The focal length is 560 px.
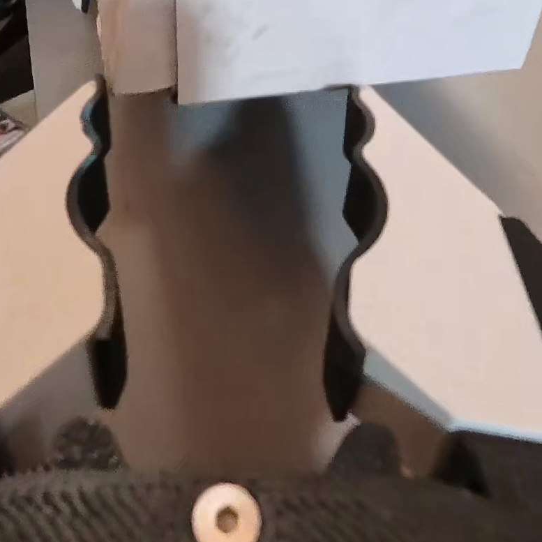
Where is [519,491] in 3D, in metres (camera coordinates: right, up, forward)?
(0.024, -0.020, 0.065)

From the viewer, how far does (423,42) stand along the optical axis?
143 millimetres

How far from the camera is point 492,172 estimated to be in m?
0.192

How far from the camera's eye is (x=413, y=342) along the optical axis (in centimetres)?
7.6

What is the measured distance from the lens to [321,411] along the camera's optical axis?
17.9 centimetres

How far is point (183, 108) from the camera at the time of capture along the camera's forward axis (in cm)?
24.7

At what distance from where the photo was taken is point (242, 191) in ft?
0.715

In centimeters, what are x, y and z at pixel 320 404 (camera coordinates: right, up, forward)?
(1.4, -3.6, 18.0)

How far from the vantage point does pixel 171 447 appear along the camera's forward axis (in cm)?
18.8

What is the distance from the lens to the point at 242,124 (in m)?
0.232

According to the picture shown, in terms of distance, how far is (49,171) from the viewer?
0.094 meters
